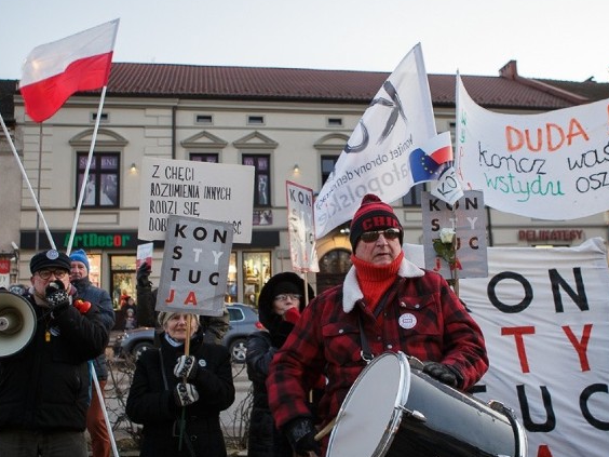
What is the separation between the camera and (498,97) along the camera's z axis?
2807cm

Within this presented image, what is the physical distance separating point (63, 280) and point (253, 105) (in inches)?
855

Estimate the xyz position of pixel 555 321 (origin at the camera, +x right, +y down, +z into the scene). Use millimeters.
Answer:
(1894, 699, 4527)

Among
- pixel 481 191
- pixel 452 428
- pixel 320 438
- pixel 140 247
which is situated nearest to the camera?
pixel 452 428

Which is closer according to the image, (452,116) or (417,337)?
(417,337)

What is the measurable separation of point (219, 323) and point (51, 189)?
20.6 metres

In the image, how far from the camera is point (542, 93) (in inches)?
1160

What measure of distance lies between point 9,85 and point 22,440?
29330 millimetres

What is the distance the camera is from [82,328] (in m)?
3.85

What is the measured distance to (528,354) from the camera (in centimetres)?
449

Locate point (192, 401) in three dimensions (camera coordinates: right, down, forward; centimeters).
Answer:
(-64, 99, 352)

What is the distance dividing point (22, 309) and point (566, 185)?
423cm

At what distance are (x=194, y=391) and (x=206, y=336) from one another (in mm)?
755

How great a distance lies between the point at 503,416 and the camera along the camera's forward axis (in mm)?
2293

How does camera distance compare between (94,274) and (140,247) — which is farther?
(94,274)

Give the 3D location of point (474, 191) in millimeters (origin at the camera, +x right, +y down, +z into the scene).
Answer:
(1313, -284, 4639)

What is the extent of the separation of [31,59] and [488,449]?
590cm

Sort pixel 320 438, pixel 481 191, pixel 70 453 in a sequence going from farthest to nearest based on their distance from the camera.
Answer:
pixel 481 191 → pixel 70 453 → pixel 320 438

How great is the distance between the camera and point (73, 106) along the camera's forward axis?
23683 mm

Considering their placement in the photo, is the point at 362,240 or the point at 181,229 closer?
the point at 362,240

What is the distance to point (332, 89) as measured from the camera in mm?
27589

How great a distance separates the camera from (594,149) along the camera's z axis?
4960 mm

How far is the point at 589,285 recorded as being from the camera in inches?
180
